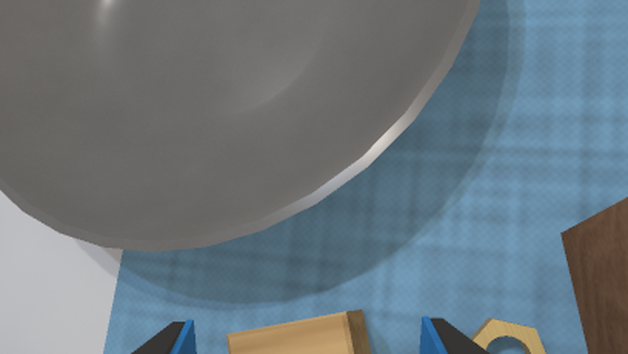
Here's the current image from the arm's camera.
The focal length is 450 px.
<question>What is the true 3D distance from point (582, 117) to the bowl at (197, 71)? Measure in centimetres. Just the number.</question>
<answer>13.4</answer>
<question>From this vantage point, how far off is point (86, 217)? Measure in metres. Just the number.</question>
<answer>0.138</answer>
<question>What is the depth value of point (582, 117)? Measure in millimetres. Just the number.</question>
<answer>137</answer>
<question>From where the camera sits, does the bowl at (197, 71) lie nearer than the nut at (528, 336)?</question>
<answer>no</answer>
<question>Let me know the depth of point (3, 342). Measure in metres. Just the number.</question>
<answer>0.173</answer>
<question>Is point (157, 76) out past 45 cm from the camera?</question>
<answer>no</answer>
